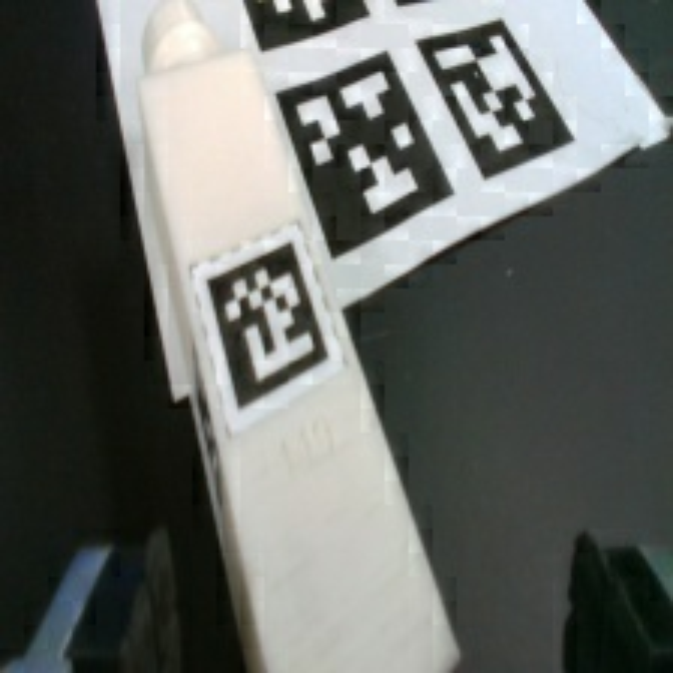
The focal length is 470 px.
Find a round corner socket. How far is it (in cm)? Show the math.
Location: (175, 34)
Edges: (145, 36), (214, 36)
Span in pixels = 214 - 145 = 69 px
Physical span ~ 1.9 cm
Depth = focal length * physical span / span in pixels = 470 * 1.9 / 69 = 12.9 cm
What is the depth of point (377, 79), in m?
0.184
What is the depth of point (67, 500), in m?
0.111
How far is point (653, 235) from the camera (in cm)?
17.6
